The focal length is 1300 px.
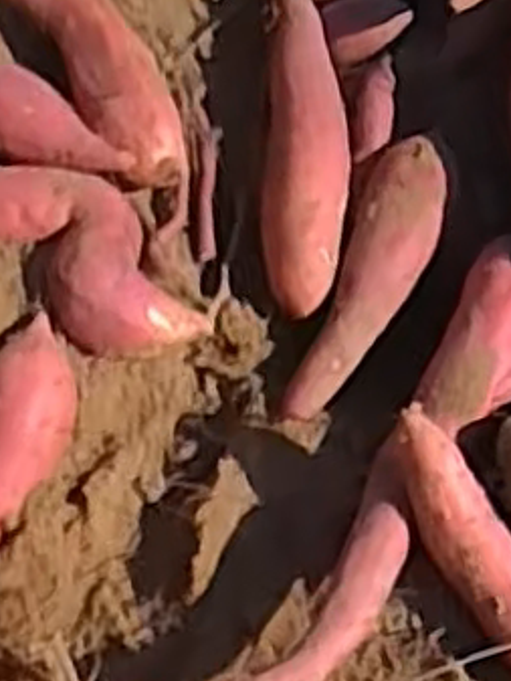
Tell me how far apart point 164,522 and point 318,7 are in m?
0.327

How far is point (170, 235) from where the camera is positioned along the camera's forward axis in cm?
72.0

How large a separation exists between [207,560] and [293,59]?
0.961ft

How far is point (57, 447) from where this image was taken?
2.171ft

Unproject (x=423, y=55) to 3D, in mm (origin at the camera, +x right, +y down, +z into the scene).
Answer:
(100, -170, 763)

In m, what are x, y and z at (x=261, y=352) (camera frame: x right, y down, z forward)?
(0.004, 0.006, 0.692)

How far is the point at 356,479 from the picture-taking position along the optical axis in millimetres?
649

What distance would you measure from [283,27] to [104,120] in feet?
0.407

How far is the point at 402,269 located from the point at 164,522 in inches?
6.97

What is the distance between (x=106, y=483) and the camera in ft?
2.174

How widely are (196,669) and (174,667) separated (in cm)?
1.0

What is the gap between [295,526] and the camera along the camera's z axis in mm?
639

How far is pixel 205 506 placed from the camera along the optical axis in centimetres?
64.2

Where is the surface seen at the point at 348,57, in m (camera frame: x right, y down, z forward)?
(0.055, -0.168, 0.763)

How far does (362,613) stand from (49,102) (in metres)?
0.327

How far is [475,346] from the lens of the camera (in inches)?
24.90

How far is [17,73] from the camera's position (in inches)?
28.28

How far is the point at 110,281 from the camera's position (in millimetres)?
678
